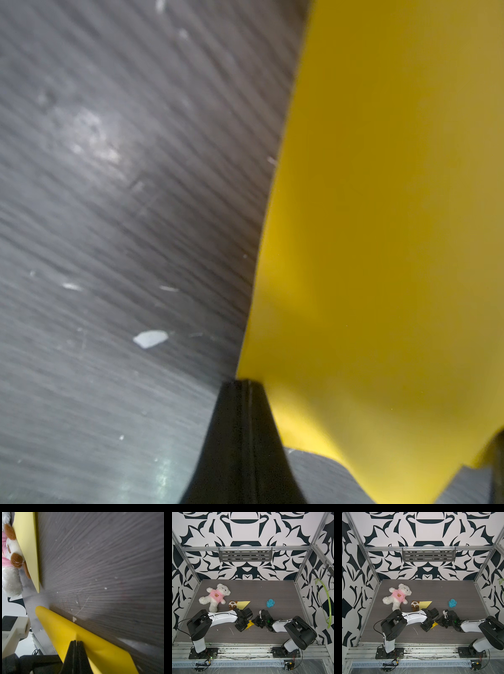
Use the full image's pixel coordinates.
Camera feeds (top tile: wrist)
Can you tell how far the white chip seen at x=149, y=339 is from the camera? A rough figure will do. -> I'd say 8 centimetres.
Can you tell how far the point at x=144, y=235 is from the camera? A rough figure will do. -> I'd say 6 centimetres.
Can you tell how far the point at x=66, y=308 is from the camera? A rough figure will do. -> I'd say 7 centimetres.
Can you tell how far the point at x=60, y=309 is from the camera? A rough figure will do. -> I'd say 7 centimetres.
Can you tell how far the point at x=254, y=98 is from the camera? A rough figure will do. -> I'd say 5 centimetres.
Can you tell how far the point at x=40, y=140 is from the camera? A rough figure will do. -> I'd say 5 centimetres.
